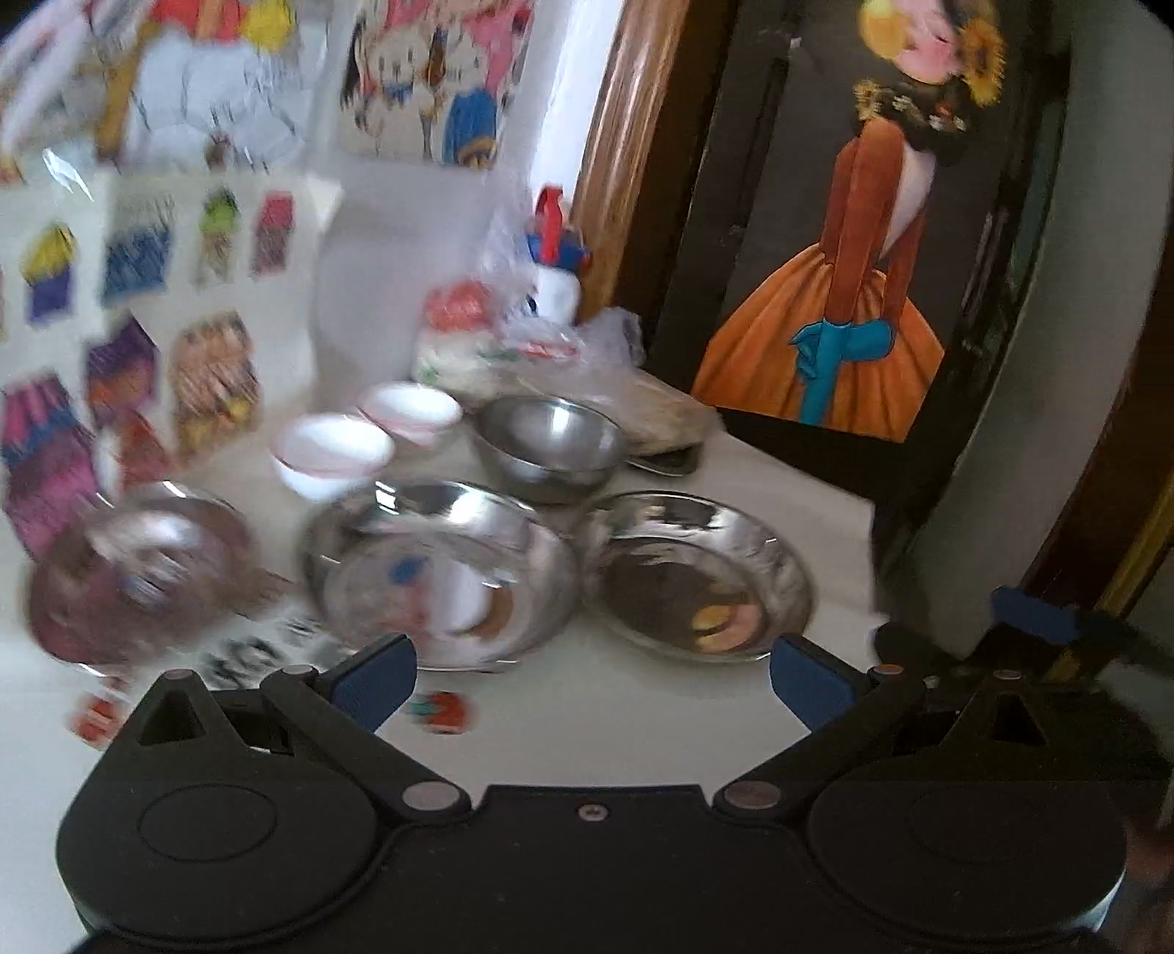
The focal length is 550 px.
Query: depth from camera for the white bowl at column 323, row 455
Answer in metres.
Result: I'd estimate 0.380 metres.
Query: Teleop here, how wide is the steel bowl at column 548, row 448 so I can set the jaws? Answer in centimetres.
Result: Approximately 11.6 centimetres.
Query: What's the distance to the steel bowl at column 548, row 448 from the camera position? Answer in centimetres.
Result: That's 45.0 centimetres.
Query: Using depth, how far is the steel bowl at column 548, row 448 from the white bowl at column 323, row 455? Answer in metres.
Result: It's about 0.181 metres.
